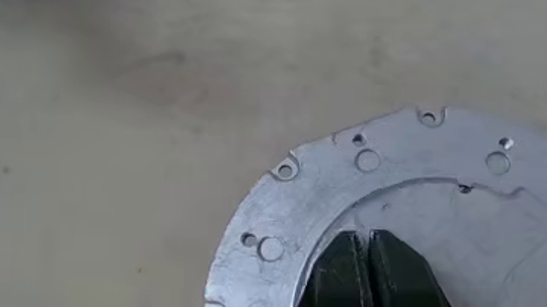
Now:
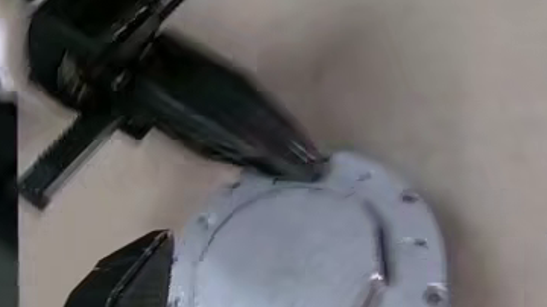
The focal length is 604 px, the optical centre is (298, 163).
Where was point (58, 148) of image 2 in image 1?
moved
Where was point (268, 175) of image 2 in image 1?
moved
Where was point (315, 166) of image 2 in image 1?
moved
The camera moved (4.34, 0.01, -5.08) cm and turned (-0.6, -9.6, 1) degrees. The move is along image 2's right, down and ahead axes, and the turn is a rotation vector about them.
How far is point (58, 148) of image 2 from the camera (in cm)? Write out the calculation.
Match in image 1: it moved, so can't triangulate
Estimated depth ≈ 19.5 cm
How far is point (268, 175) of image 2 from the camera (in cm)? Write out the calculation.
Match in image 1: it moved, so can't triangulate
Estimated depth ≈ 18.6 cm
